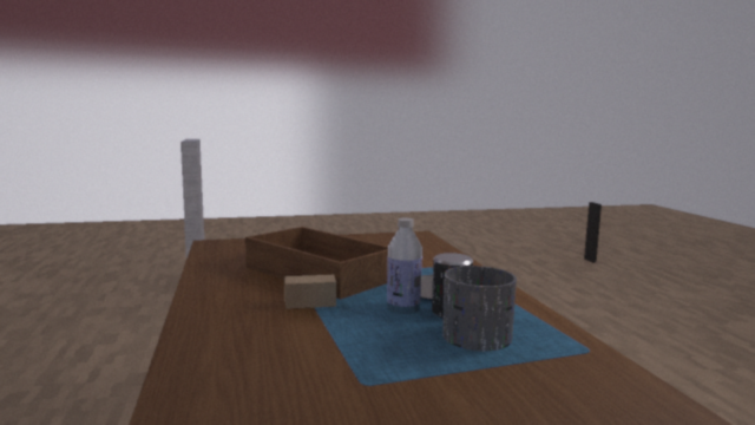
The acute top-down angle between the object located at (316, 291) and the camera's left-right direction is 10 degrees.
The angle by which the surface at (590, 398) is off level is 0 degrees.
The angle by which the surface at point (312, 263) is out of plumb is 0 degrees.
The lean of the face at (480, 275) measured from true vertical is 0 degrees.
